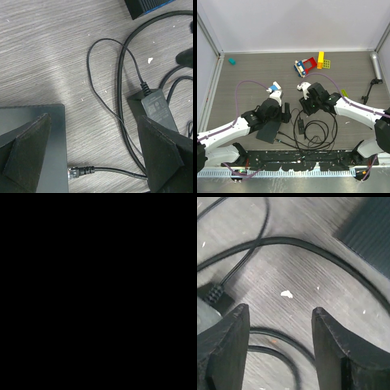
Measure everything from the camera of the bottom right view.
i need the depth for pixel (x=305, y=271) Answer: 215 mm
What's the depth of pixel (x=281, y=212) in this frame? Answer: 203 mm
What's the distance from my viewpoint to pixel (x=365, y=257)? Answer: 184 mm
What's the camera's distance to pixel (x=316, y=378)? Answer: 242 mm
how far is pixel (x=316, y=378) from pixel (x=365, y=257) in real life Answer: 123 mm
